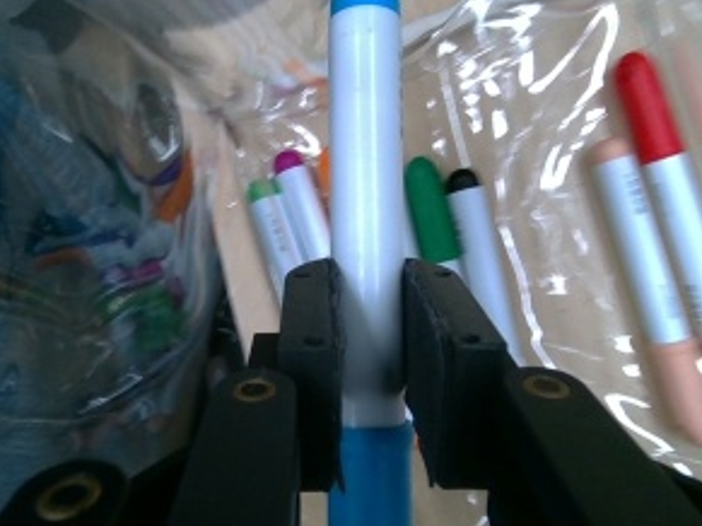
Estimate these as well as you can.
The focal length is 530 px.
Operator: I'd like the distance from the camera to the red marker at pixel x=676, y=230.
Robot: 227 millimetres
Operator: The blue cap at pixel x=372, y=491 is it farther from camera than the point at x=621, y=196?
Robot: Nope
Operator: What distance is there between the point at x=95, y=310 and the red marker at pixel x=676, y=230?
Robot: 268 millimetres
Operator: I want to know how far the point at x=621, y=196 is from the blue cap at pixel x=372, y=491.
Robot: 181 millimetres
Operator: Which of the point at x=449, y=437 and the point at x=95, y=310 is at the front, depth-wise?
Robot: The point at x=449, y=437
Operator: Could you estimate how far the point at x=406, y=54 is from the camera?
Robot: 239 millimetres
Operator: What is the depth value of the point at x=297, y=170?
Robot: 230 millimetres
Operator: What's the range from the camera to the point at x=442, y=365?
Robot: 79 millimetres
